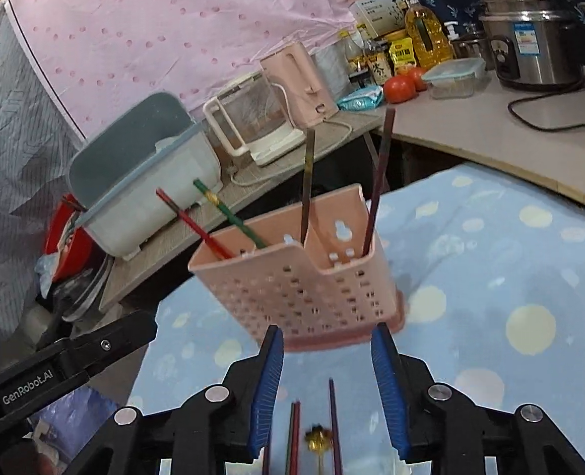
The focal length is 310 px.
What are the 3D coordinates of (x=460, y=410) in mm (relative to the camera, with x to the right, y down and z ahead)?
(41, 43, 61)

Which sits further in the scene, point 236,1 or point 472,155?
point 236,1

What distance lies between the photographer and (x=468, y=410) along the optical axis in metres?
0.06

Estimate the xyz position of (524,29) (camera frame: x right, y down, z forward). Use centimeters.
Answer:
(45.7, -45.1, 40.3)

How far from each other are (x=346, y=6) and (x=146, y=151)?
2.826 ft

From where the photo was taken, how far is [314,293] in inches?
11.22

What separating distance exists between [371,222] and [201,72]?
0.83 meters

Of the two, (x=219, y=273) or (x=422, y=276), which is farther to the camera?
(x=422, y=276)

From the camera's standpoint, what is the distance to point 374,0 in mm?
900

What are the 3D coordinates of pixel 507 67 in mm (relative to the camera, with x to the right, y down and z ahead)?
(465, -400, 504)

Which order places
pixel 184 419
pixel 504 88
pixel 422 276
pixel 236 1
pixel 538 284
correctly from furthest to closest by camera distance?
pixel 236 1, pixel 504 88, pixel 422 276, pixel 538 284, pixel 184 419

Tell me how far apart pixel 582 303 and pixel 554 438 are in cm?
26.6

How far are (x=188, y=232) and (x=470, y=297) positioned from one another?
561 millimetres

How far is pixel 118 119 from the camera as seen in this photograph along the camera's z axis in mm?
697

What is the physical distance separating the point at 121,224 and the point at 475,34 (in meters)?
1.14

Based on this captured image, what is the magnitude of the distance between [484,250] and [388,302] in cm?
14.5

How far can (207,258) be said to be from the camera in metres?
0.34

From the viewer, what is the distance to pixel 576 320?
192 millimetres

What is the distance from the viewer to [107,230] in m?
0.68

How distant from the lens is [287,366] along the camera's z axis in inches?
13.25

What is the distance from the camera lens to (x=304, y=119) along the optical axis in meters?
0.82

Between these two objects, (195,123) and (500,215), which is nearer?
(500,215)

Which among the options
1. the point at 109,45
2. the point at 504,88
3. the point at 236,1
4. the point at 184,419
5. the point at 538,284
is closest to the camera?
the point at 184,419
